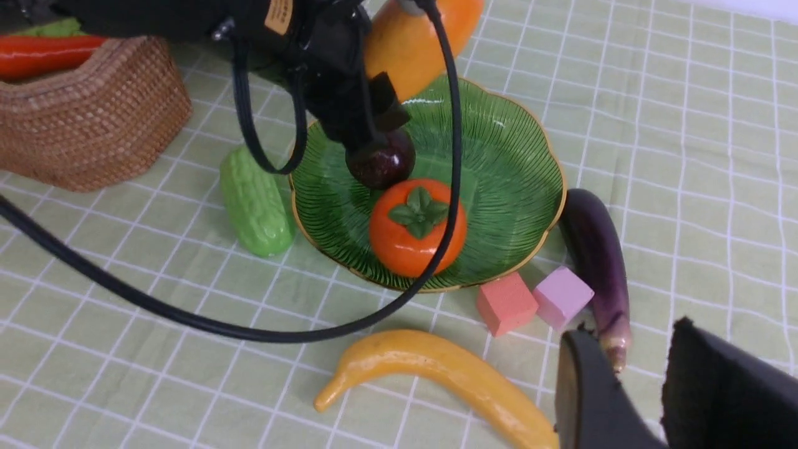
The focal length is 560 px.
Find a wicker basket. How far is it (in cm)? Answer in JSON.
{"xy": [92, 120], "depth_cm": 46.7}
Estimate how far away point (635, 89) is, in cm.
63.8
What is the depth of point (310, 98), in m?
0.335
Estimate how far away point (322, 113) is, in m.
0.344
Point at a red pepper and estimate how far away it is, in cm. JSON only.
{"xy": [34, 57], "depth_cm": 49.6}
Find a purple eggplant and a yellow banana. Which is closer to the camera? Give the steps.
Purple eggplant: pixel (586, 220), depth ≈ 49.5 cm
Yellow banana: pixel (406, 351), depth ≈ 43.1 cm
Compare the depths: 43.1 < 49.5
Answer: yellow banana
